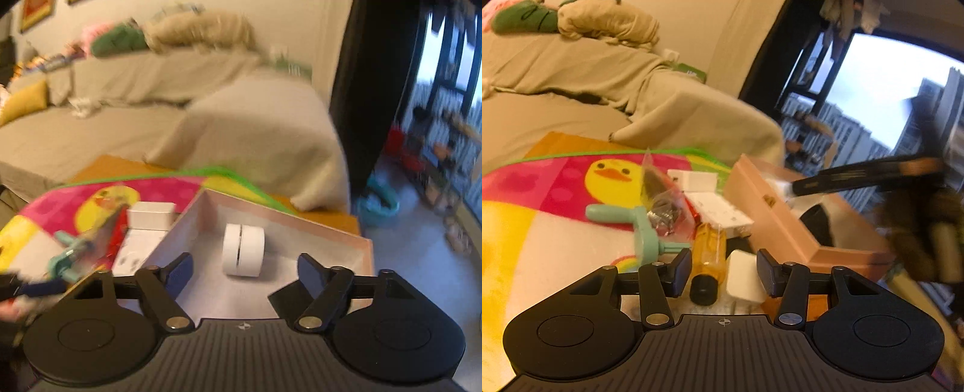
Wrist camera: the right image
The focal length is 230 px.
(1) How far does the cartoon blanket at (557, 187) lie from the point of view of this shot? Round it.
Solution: Maybe 18 cm.
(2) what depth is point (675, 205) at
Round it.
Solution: Close to 20 cm.
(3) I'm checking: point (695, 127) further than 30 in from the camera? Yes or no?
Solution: No
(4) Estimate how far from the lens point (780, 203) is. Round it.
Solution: Its depth is about 22 cm.
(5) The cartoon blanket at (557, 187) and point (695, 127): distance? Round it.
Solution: Around 27 cm.
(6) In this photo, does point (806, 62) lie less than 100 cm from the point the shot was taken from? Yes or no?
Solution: No
